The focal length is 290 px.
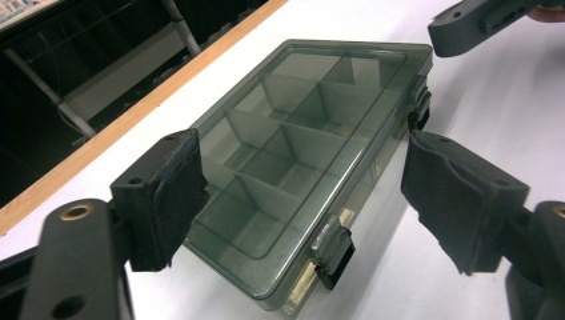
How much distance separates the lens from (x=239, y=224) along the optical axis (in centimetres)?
19.1

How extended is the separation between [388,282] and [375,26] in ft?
0.987

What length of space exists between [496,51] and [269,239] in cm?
25.9

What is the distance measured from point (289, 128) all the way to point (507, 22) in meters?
0.126

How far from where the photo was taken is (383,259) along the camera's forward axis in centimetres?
15.8

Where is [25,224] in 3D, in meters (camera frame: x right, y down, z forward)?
(-0.249, 0.063, 0.278)

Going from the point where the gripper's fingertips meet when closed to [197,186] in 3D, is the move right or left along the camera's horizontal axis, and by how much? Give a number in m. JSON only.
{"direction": "left", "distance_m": 0.041}

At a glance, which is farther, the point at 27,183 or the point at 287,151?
the point at 27,183

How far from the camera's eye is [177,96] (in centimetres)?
37.0

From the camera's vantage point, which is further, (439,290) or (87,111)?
(87,111)

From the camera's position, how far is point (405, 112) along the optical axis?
187mm

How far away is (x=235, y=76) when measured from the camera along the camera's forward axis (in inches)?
14.32

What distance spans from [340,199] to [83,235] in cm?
11.1

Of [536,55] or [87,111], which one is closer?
[536,55]

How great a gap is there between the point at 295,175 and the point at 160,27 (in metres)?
1.811

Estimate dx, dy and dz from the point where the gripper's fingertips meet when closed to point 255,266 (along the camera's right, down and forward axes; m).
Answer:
(-0.022, 0.045, 0.016)

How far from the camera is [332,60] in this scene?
24.0 cm

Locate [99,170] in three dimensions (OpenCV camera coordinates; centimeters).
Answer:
(-19.6, 1.1, 30.8)

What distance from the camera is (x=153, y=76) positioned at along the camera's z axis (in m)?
1.992

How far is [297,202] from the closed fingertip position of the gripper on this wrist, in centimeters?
3.9

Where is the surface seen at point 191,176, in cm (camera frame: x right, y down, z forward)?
(-3.2, 0.6, 10.2)

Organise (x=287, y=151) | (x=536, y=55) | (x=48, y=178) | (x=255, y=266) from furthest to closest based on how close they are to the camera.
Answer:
(x=48, y=178), (x=536, y=55), (x=287, y=151), (x=255, y=266)

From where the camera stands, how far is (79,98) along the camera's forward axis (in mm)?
1384

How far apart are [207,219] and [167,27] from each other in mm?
1815

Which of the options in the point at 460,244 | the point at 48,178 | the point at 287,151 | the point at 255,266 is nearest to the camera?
the point at 460,244

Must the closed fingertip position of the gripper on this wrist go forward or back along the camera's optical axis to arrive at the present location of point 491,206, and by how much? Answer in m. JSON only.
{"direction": "back", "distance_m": 0.042}

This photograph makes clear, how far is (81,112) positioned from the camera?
4.630ft
